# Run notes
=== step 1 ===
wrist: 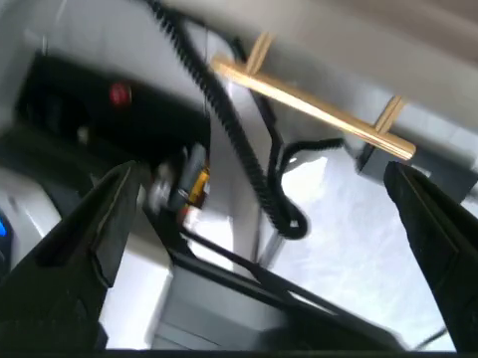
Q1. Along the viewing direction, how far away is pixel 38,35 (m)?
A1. 0.407 m

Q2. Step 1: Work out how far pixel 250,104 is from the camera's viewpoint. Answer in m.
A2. 0.391 m

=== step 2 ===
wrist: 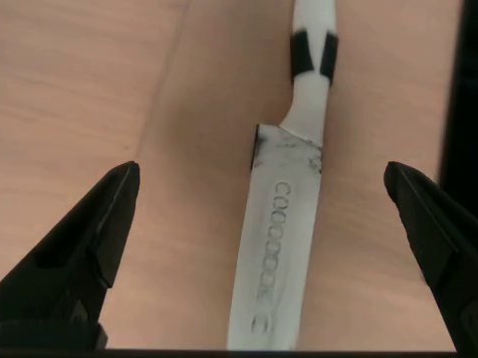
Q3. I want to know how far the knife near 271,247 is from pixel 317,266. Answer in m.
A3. 0.037 m

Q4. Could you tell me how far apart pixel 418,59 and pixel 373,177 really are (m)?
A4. 0.107 m

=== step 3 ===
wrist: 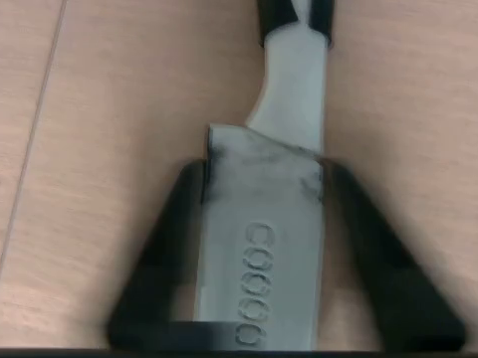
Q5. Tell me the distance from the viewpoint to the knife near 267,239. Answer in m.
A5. 0.121 m

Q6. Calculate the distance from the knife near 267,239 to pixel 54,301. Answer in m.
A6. 0.097 m

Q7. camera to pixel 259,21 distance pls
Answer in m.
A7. 0.133 m

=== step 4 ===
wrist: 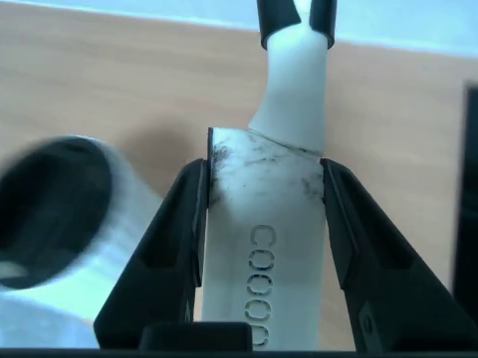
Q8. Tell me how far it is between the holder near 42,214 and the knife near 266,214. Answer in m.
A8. 0.257 m

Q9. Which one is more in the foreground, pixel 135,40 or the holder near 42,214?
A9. The holder near 42,214

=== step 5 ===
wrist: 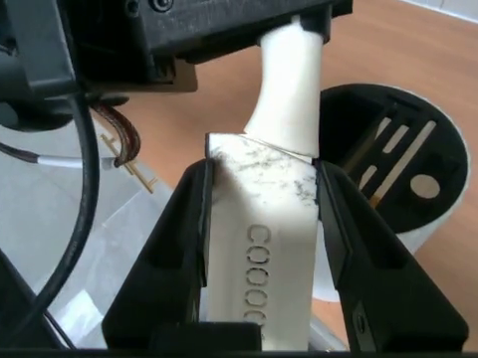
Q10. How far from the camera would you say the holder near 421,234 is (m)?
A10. 0.229 m

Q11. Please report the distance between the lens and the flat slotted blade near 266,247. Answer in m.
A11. 0.131 m

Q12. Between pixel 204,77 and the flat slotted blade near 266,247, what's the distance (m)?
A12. 0.565 m

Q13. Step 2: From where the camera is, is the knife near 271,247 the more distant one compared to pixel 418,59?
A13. No

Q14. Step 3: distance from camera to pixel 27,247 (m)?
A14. 0.143 m

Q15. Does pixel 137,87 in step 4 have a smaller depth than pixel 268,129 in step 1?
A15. No

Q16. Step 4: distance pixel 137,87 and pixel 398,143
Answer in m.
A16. 0.502 m

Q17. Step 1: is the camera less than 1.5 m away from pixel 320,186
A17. Yes

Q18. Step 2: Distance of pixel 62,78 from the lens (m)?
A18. 0.240 m

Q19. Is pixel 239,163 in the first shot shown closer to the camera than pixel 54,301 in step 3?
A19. No

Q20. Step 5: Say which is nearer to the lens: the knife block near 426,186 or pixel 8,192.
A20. The knife block near 426,186

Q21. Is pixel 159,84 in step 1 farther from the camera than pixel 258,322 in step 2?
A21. Yes

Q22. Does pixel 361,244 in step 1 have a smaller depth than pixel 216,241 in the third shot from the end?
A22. No

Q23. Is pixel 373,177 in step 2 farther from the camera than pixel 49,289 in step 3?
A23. Yes

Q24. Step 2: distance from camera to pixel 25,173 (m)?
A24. 0.224 m

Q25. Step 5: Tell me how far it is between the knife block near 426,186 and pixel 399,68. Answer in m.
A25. 0.429 m

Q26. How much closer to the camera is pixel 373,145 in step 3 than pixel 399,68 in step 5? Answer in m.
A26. 0.433 m

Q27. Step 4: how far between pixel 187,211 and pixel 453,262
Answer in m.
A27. 0.440 m

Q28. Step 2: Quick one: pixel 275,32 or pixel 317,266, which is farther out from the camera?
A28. Pixel 275,32

